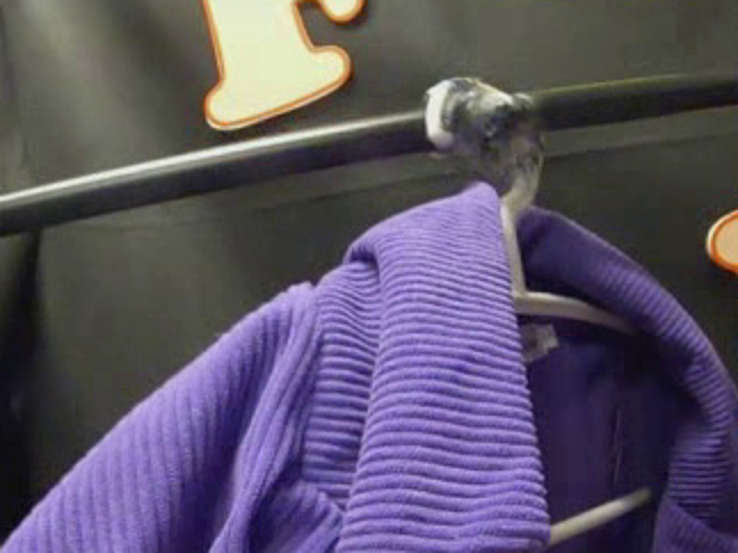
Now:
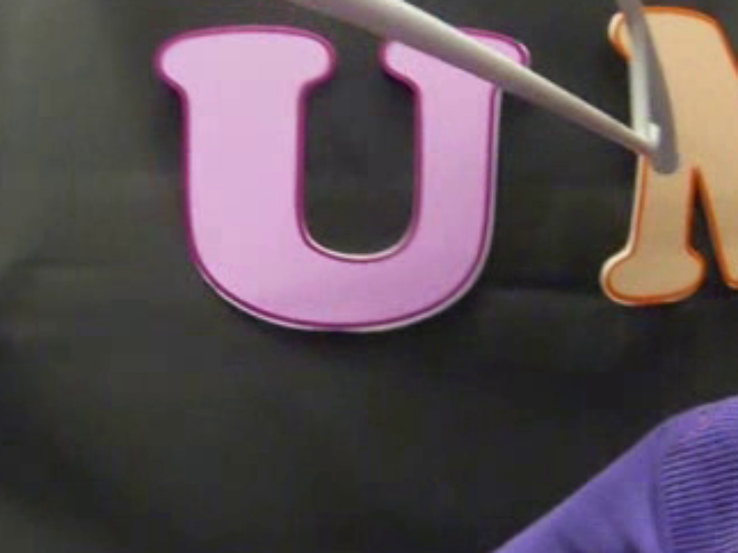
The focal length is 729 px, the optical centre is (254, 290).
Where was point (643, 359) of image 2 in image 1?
out of view
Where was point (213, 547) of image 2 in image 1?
out of view
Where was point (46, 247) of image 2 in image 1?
hidden
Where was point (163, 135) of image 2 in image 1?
hidden
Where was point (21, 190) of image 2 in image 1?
hidden
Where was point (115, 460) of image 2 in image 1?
out of view
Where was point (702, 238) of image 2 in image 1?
out of view
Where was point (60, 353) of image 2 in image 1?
out of view
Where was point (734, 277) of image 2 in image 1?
out of view
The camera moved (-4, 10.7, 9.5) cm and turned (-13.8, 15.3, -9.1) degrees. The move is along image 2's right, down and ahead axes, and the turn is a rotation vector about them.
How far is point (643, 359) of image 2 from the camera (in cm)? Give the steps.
Same point in image 1: out of view, so can't triangulate
Estimated depth: about 59.9 cm
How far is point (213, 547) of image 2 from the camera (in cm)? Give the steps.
Same point in image 1: out of view, so can't triangulate
Estimated depth: about 63.1 cm
